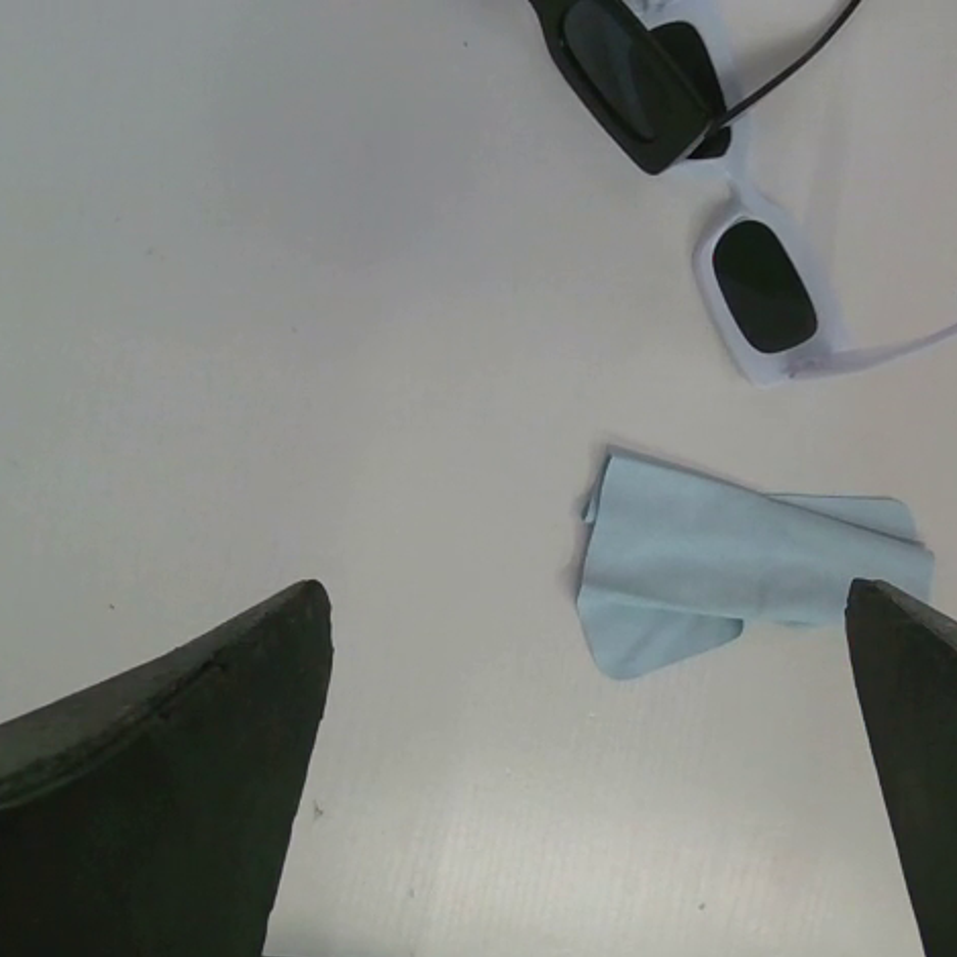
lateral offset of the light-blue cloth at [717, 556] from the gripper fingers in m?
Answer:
right by 0.045
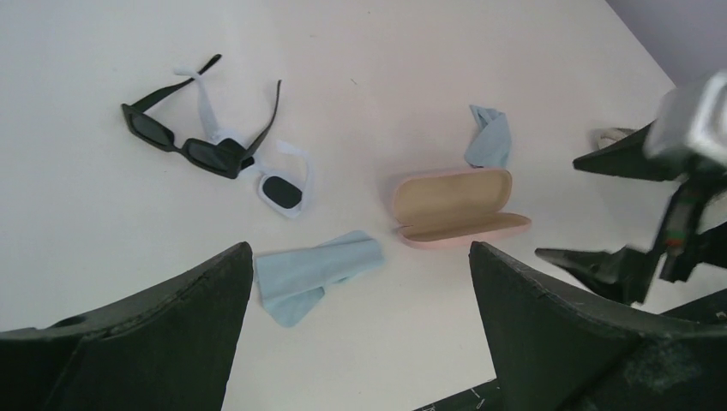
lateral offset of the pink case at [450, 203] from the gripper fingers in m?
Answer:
right by 0.107
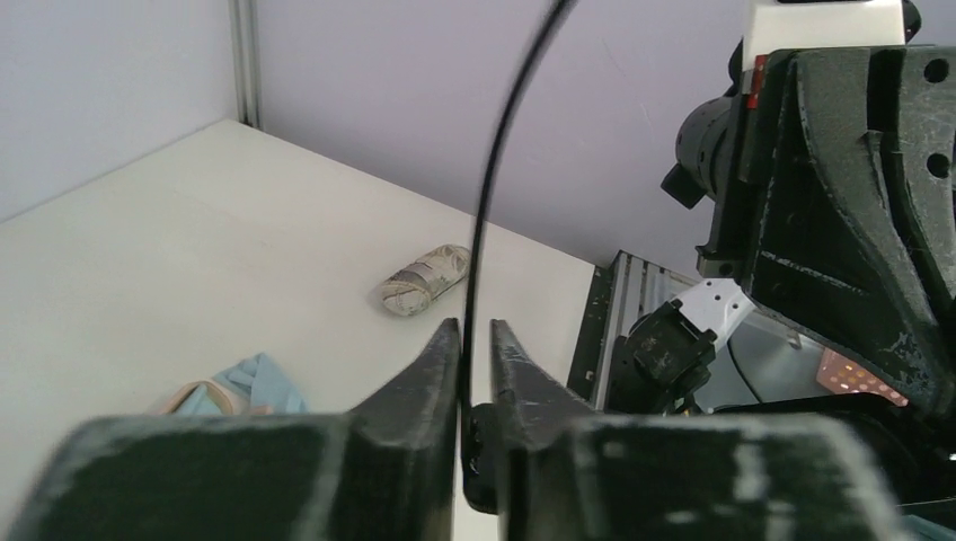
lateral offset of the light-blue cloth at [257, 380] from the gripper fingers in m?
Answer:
left by 0.224
